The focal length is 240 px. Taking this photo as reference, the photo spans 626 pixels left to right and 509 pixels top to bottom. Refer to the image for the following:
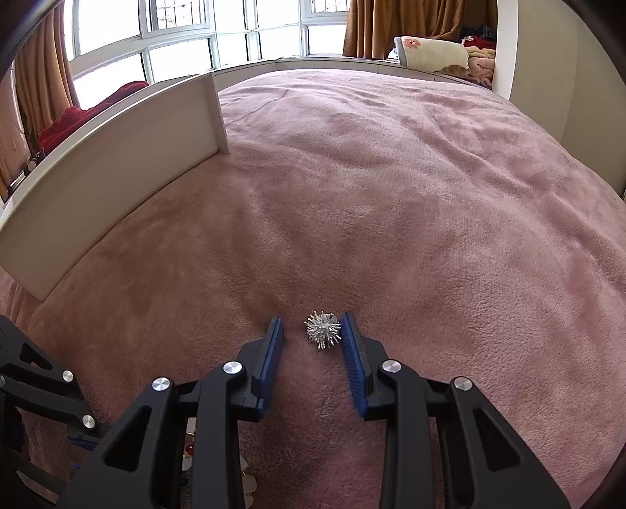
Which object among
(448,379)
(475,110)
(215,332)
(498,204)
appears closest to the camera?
(448,379)

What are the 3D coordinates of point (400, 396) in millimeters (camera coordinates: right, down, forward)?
(27, 42, 62)

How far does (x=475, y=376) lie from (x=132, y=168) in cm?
29.5

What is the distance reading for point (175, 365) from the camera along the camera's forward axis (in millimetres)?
99

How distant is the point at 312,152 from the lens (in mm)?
215

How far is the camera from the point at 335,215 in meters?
0.157

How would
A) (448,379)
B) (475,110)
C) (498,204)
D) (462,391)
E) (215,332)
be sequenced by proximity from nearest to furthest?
1. (462,391)
2. (448,379)
3. (215,332)
4. (498,204)
5. (475,110)

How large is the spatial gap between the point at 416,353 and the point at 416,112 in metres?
0.364

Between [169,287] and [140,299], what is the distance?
0.024 metres

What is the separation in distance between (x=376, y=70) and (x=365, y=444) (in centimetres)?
166.1

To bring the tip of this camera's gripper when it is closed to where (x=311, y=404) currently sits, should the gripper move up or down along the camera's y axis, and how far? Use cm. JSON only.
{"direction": "down", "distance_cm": 2.5}

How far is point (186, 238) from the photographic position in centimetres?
15.3

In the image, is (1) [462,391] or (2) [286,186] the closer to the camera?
(1) [462,391]

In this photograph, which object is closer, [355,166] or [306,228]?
[306,228]

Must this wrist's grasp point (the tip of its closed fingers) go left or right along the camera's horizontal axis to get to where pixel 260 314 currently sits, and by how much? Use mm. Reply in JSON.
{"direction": "left", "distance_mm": 28}

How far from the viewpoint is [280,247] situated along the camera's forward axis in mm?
143

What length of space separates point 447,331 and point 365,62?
1630 mm

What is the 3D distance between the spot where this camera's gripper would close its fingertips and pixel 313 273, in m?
0.029

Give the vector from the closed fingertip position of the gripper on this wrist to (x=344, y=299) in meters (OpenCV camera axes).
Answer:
(0.015, -0.017, -0.010)

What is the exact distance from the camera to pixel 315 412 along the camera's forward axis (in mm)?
88

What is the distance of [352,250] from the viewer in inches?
5.40

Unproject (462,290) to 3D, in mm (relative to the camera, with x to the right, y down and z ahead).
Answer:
(78, 16, 109)

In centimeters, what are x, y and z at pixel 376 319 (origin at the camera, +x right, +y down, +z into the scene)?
(3.1, 2.8, 11.0)

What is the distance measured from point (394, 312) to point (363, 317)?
0.015 metres

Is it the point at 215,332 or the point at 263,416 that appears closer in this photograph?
the point at 263,416

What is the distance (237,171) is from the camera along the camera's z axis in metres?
0.206

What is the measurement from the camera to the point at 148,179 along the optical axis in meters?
0.191
